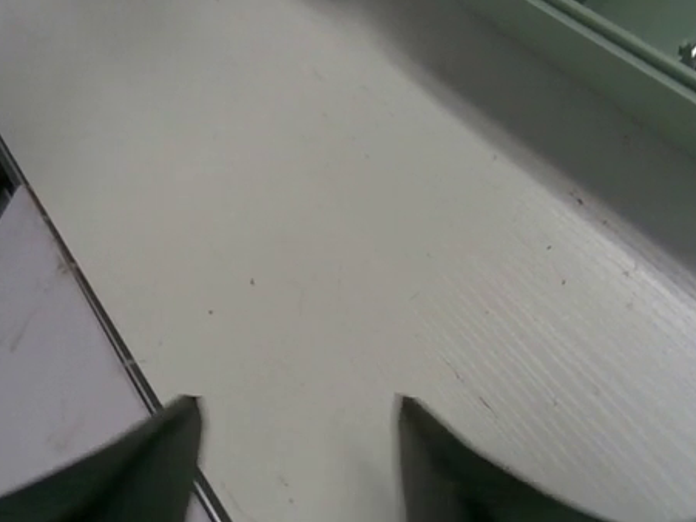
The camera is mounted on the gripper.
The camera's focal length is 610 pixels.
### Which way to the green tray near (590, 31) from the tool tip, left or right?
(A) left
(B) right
B

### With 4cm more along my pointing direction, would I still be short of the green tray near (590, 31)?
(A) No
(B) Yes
B

